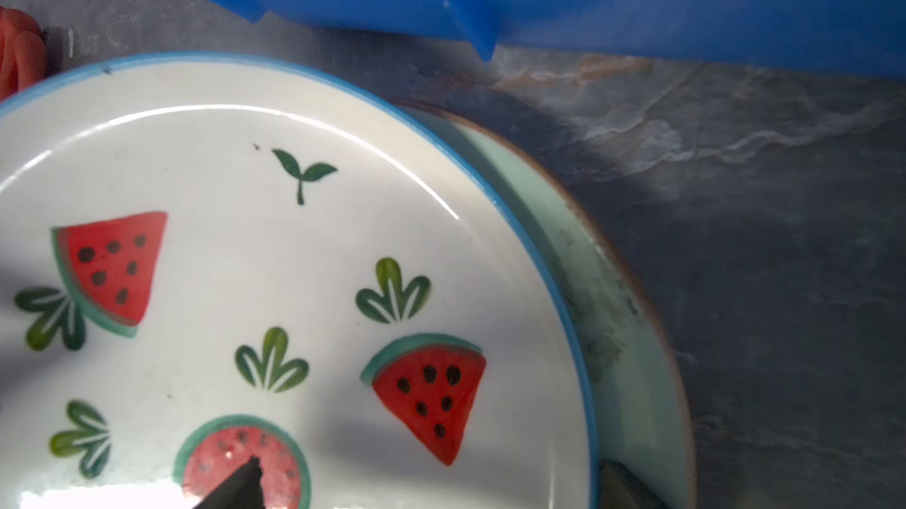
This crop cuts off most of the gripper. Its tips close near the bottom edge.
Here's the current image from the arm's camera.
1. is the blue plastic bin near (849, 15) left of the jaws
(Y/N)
N
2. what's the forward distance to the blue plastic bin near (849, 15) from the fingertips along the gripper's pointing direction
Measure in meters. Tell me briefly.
About 0.011 m, forward only.
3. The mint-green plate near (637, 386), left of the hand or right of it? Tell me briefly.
I'd say right.
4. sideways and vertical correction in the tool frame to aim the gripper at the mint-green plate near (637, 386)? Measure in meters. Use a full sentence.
Move the gripper 0.051 m to the right and 0.024 m up.
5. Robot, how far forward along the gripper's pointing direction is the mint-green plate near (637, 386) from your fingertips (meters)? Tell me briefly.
Approximately 0.006 m.
